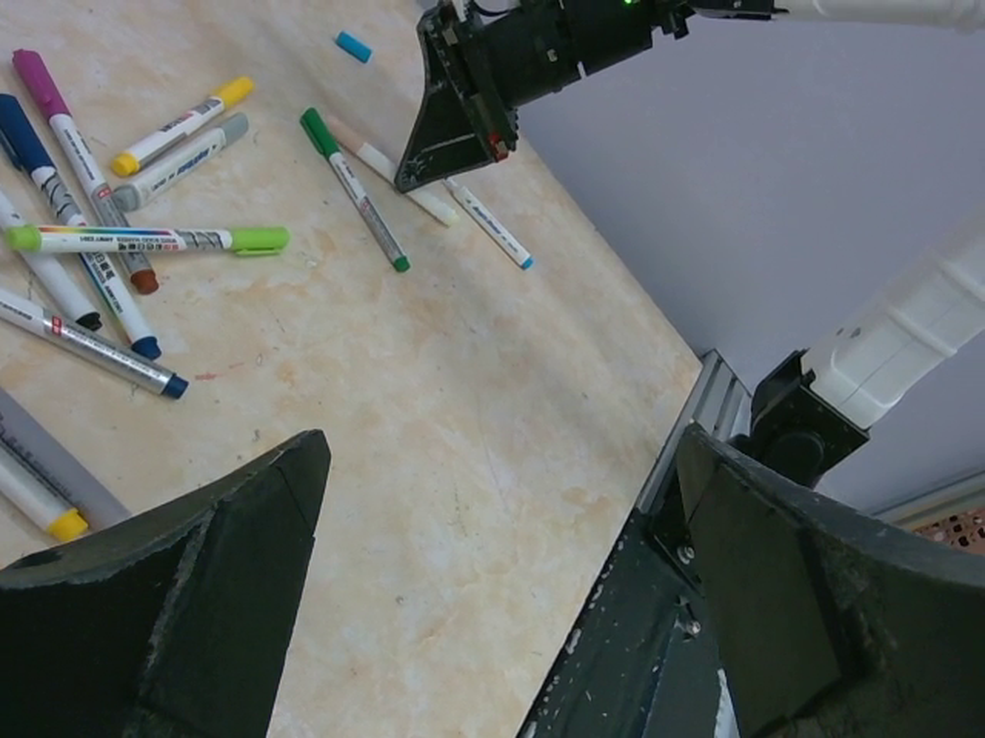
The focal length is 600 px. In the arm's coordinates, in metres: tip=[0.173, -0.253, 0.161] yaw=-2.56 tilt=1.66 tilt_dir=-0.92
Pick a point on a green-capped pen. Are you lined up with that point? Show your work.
Green-capped pen: pixel (56, 239)
Going straight down, the gripper lands at: (263, 637)
Error right in the picture: about -0.135 m
Error up in the picture: about 0.108 m
Picture right, in the arm's axes = (cos(yaw), sin(yaw)) = (cos(-2.56), sin(-2.56)) = (-0.836, -0.549)
Picture up, in the arm's axes = (-sin(yaw), cos(yaw)) = (0.549, -0.836)
Move = error right * picture right + error up * picture up = -0.135 * (-0.836, -0.549) + 0.108 * (0.549, -0.836) = (0.172, -0.016) m
Target = tip + move = (0.173, -0.253) + (0.172, -0.016) = (0.345, -0.269) m
Distance to move = sqrt(0.172^2 + (-0.016)^2) = 0.173 m
Lined up (within 0.02 m)? 0.173 >= 0.02, so no
